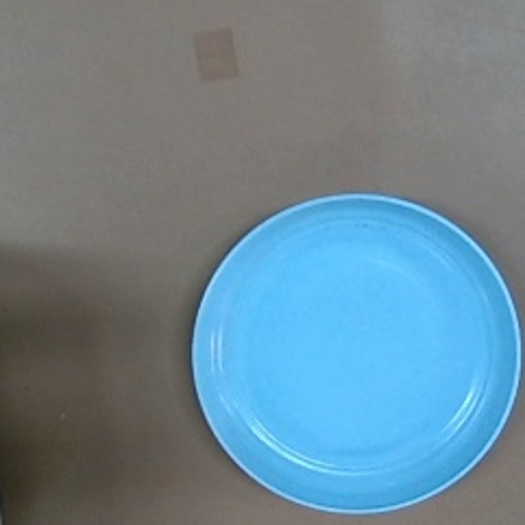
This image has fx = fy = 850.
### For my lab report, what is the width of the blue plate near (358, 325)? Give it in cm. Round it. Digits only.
20

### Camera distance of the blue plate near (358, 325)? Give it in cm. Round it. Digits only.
53

